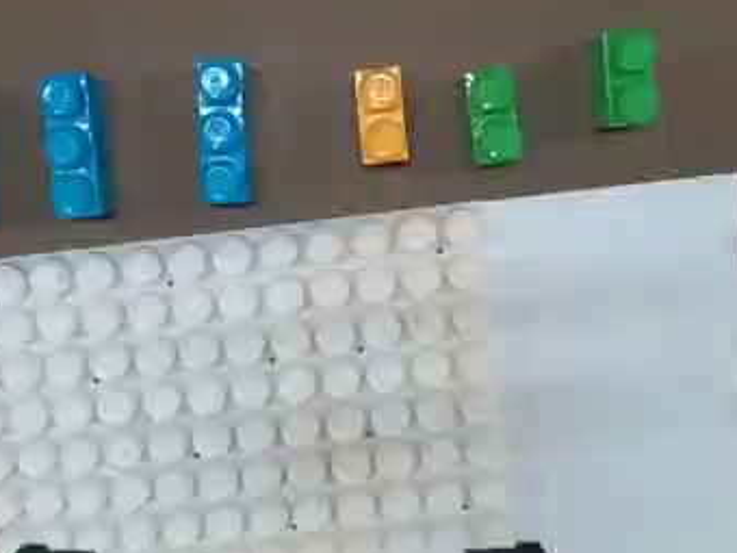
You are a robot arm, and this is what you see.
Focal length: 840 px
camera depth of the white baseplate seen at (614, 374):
610 mm.
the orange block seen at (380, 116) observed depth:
550 mm.
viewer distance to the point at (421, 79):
594 mm.
